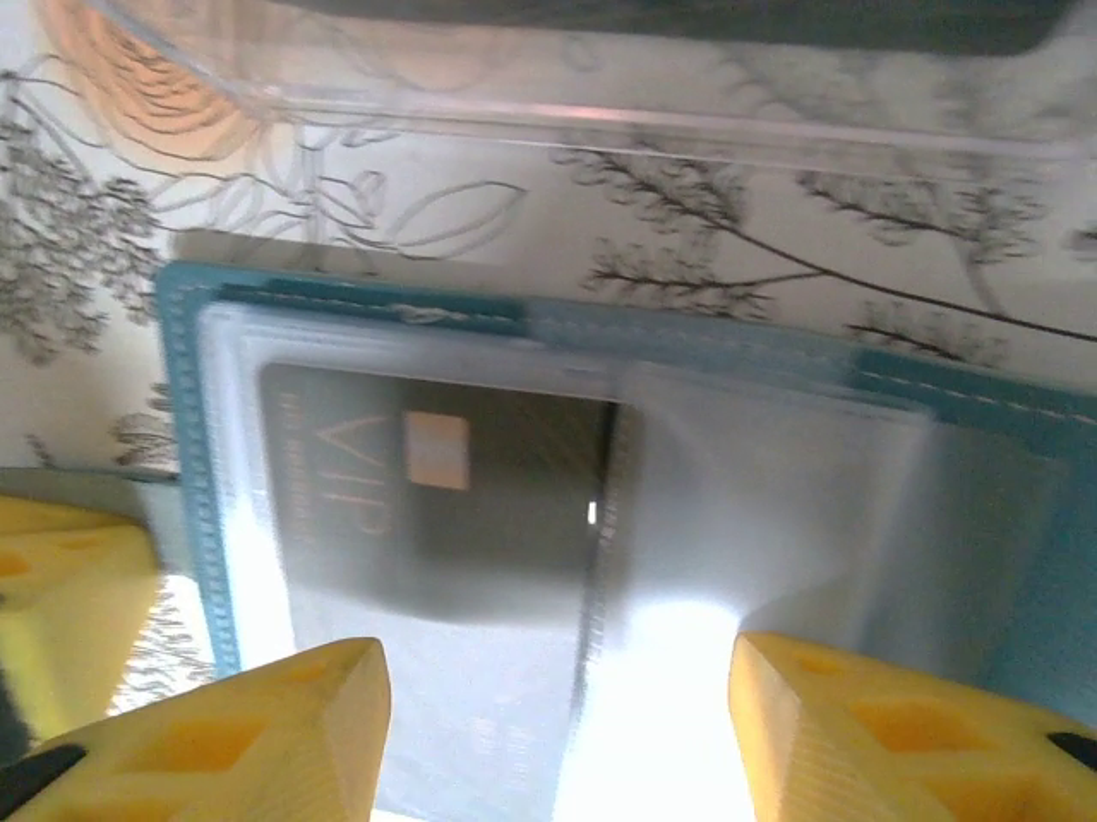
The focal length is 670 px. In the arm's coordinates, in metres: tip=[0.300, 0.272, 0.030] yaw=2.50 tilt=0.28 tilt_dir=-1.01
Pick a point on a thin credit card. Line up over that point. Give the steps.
Thin credit card: pixel (436, 504)
Spot straight below the gripper: (573, 634)
Error right in the picture ≈ -0.019 m
Error up in the picture ≈ 0.021 m
Picture right, in the arm's axes = (cos(yaw), sin(yaw)) = (cos(2.50), sin(2.50)) = (-0.801, 0.598)
Picture up, in the arm's axes = (-sin(yaw), cos(yaw)) = (-0.598, -0.801)
Move = error right * picture right + error up * picture up = -0.019 * (-0.801, 0.598) + 0.021 * (-0.598, -0.801) = (0.003, -0.028) m
New position = tip + move = (0.300, 0.272) + (0.003, -0.028) = (0.303, 0.244) m
Length of the move = sqrt(0.003^2 + (-0.028)^2) = 0.028 m
Lined up before the move (within 0.02 m)? 0.028 >= 0.02, so no
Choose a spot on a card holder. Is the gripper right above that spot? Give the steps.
Card holder: pixel (619, 487)
Spot straight below the gripper: (573, 634)
Error right in the picture ≈ 0.007 m
Error up in the picture ≈ 0.024 m
Picture right, in the arm's axes = (cos(yaw), sin(yaw)) = (cos(2.50), sin(2.50)) = (-0.801, 0.598)
Picture up, in the arm's axes = (-sin(yaw), cos(yaw)) = (-0.598, -0.801)
Move = error right * picture right + error up * picture up = 0.007 * (-0.801, 0.598) + 0.024 * (-0.598, -0.801) = (-0.020, -0.015) m
New position = tip + move = (0.300, 0.272) + (-0.020, -0.015) = (0.280, 0.257) m
Length of the move = sqrt((-0.020)^2 + (-0.015)^2) = 0.025 m
Lined up (within 0.02 m)? 0.025 >= 0.02, so no
